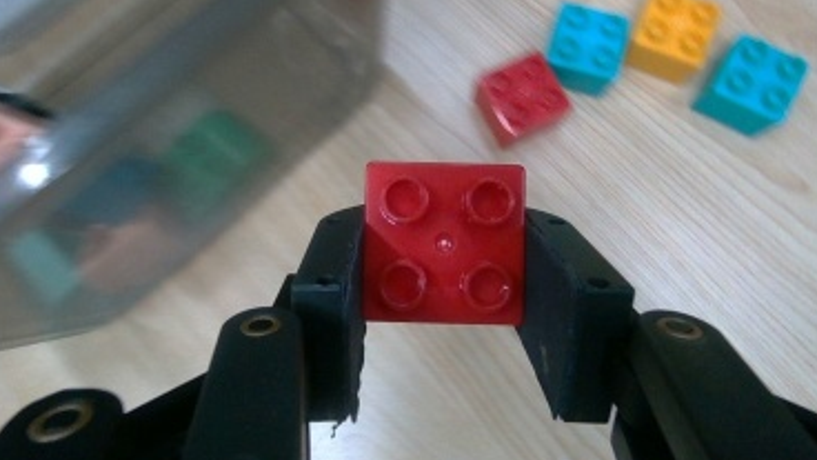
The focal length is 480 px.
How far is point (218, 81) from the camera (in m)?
0.14
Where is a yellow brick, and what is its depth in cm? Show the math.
Pixel: (676, 25)
Endpoints: (639, 23), (710, 48)
Size in pixels = √((710 - 639)² + (48 - 23)²) = 75 px
Real size ≈ 3.3 cm
Depth = focal length × real size / size in pixels = 480 × 3.3 / 75 = 21.1 cm
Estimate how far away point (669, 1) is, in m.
0.21
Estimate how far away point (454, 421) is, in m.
0.20
